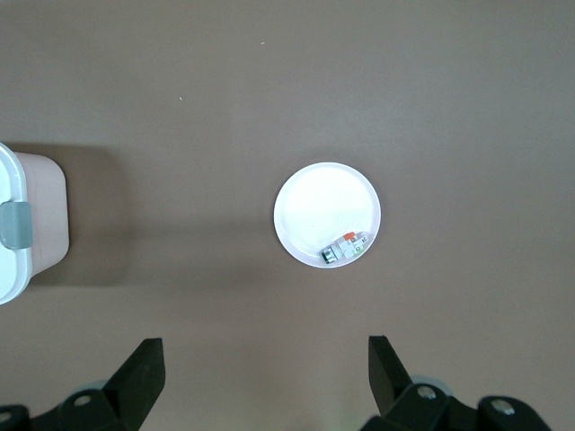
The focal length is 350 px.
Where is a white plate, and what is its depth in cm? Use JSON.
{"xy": [328, 201], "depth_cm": 61.2}
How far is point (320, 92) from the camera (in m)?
0.587
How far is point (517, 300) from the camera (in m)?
0.635
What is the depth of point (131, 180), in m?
0.612
